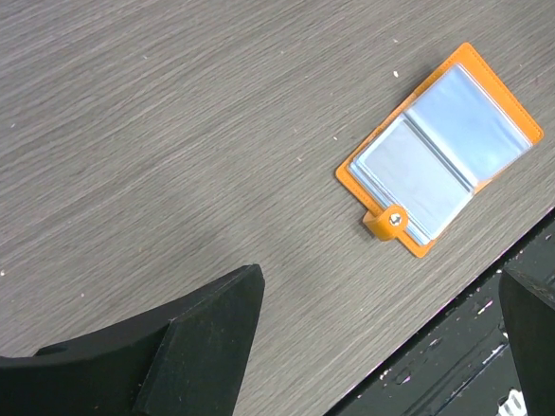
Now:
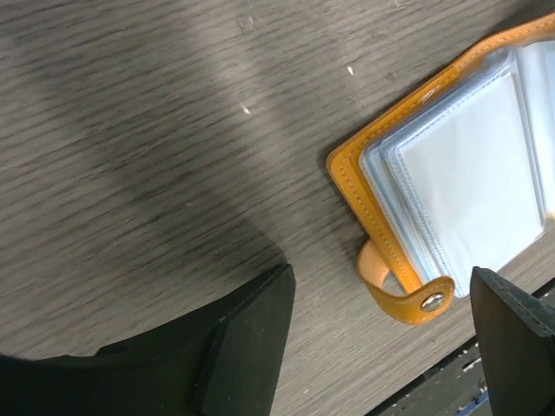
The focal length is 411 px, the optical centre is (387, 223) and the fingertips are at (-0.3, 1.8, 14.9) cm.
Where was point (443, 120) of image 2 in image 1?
[377, 145]
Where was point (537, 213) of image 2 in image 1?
[464, 189]
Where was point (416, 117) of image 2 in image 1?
[366, 148]
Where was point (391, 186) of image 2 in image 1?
[368, 180]
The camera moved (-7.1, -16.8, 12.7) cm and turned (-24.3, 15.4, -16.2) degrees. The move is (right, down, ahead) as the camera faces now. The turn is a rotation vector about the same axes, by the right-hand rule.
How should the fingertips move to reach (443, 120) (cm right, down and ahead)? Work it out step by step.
In image 1: (377, 145)
Lens distortion: small
With the camera's turn undone = (377, 145) rotated by (24.3, -15.4, 16.2) degrees = (306, -90)
Shift in y = -90 − 120 = -210 px
Pixels from centre = -90 − 223 = -313 px
Depth = (focal length × move down − pixels from centre × move ahead) / shift = (411 × (-16.8) − (-313) × 12.7) / (-210) = (-6904.8 − (-3975.1)) / (-210) = -2929.7 / (-210) = 14.0 cm
Right of the camera = (x − centre x) × depth / focal length = (443 − 387) × 14.0 / 411 = 1.9 cm
Down from the camera = (y − centre y) × depth / focal length = (120 − 223) × 14.0 / 411 = -3.5 cm
From the fingertips = (right, down, depth) − fingertips = (1.9, -3.5, 14.0) − (-0.3, 1.8, 14.9) = (2.2, -5.3, -0.9) cm
Between the fingers? no
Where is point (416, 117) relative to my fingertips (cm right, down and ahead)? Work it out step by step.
In image 1: (366, 148)
Lens distortion: small
With the camera's turn undone = (366, 148) rotated by (24.3, -15.4, 16.2) degrees = (292, -91)
Shift in y = -91 − 117 = -208 px
Pixels from centre = -91 − 223 = -314 px
Depth = (focal length × move down − pixels from centre × move ahead) / shift = (411 × (-16.8) − (-314) × 12.7) / (-208) = (-6904.8 − (-3987.8)) / (-208) = -2917 / (-208) = 14.0 cm
Right of the camera = (x − centre x) × depth / focal length = (416 − 387) × 14.0 / 411 = 1.0 cm
Down from the camera = (y − centre y) × depth / focal length = (117 − 223) × 14.0 / 411 = -3.6 cm
From the fingertips = (right, down, depth) − fingertips = (1.0, -3.6, 14.0) − (-0.3, 1.8, 14.9) = (1.3, -5.4, -0.9) cm
Between the fingers? no
